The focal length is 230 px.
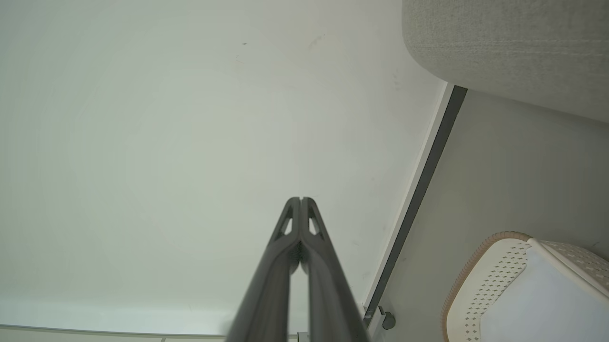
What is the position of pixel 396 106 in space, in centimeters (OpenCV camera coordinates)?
(25.1, -22.6, 62.6)

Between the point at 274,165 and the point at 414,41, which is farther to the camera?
the point at 274,165

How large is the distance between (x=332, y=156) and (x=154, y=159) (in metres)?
0.519

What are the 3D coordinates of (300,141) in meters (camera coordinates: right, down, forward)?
(-0.008, -0.138, 0.664)

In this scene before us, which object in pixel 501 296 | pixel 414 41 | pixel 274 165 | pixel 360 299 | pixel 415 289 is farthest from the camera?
pixel 360 299

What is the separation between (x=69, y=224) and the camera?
768 millimetres

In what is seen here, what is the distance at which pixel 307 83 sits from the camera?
1.923ft

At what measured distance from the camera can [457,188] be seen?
642 mm

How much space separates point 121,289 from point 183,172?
0.677 metres

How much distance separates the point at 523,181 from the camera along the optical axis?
0.462 m

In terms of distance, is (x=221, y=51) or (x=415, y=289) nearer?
(x=221, y=51)

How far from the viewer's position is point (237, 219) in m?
0.794

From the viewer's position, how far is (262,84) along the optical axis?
1.909 feet

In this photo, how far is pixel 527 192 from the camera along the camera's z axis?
17.87 inches

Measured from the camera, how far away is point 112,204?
28.98 inches

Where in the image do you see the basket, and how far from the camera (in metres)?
(495, 266), 0.411 metres

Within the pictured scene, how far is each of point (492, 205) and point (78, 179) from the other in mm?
1144

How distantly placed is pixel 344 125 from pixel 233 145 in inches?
12.44
